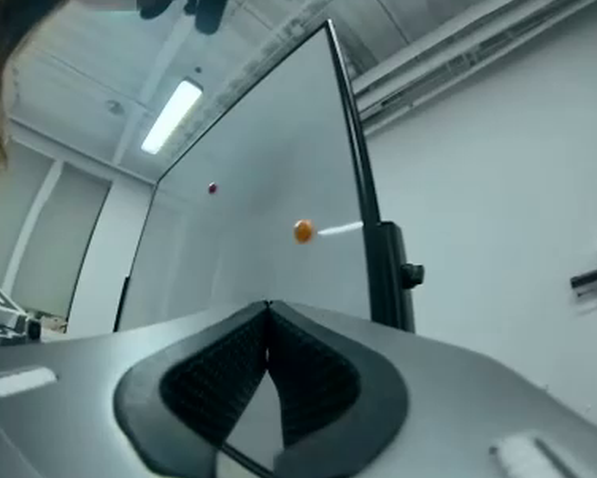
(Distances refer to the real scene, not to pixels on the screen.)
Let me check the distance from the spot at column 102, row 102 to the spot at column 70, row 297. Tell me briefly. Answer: 2.28 m or so.
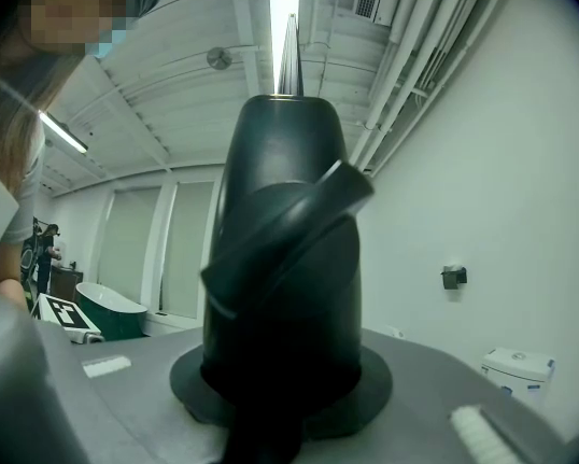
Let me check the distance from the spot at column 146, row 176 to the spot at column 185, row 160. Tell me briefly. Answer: 0.96 m or so.
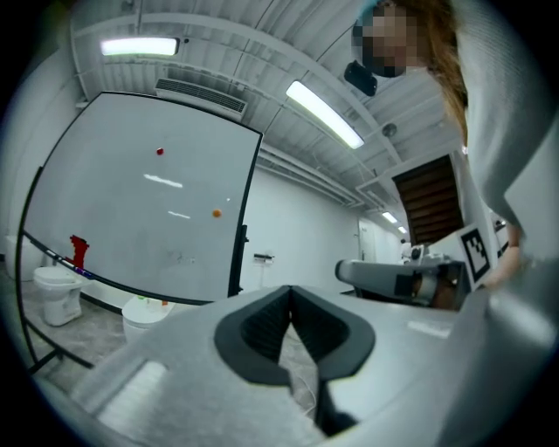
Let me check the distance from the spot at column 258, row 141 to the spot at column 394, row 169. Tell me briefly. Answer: 2.46 m or so.
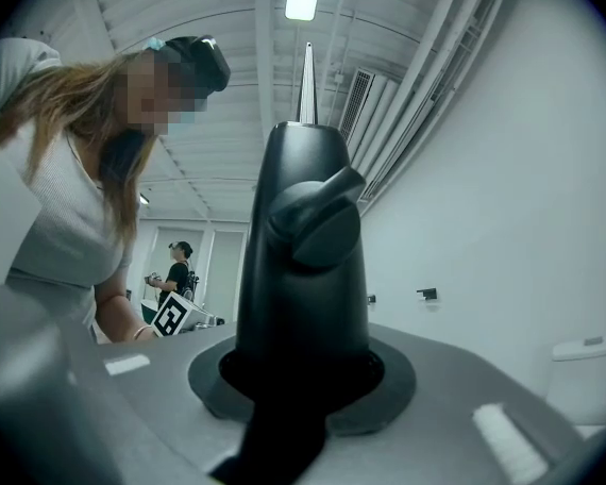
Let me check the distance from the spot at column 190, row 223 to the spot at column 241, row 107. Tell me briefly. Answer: 3.10 m or so.
